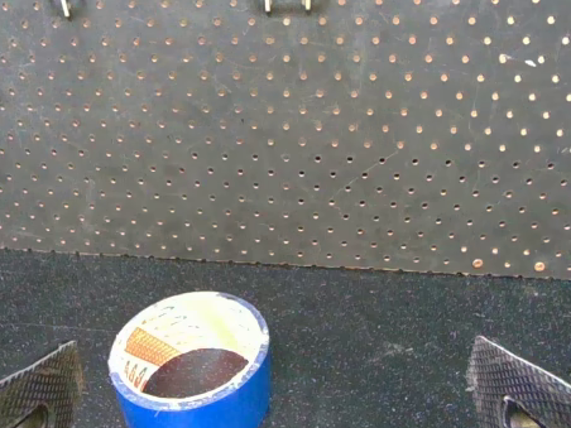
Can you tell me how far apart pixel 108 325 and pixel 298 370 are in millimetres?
153

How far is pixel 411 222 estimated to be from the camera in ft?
1.145

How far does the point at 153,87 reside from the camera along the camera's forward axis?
32.4 centimetres

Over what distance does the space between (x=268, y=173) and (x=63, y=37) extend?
19.0 centimetres

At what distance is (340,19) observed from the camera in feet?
0.950

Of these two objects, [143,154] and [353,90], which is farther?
[143,154]

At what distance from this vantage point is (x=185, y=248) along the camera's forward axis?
385mm

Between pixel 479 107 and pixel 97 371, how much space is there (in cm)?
33.0

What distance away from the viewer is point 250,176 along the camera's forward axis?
0.347 m

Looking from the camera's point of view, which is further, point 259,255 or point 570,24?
point 259,255

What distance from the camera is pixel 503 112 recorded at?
30.6cm

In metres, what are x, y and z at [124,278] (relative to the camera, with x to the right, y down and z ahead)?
(-0.145, 0.058, 0.366)

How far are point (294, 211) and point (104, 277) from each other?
0.182 m

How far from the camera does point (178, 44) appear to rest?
30.8 centimetres

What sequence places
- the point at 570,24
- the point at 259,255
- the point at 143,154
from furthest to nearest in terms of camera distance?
the point at 259,255 → the point at 143,154 → the point at 570,24

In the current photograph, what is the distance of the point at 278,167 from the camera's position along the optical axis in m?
0.341

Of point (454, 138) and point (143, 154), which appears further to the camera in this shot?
point (143, 154)

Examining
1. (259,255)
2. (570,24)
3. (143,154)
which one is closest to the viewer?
(570,24)

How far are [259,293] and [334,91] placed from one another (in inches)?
6.79

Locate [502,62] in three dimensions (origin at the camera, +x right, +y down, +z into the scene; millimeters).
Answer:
(151, -106, 291)

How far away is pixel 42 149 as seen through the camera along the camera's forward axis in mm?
358

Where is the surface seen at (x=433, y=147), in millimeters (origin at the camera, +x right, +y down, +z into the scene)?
(114, -51, 321)

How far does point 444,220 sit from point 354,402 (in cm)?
16.8
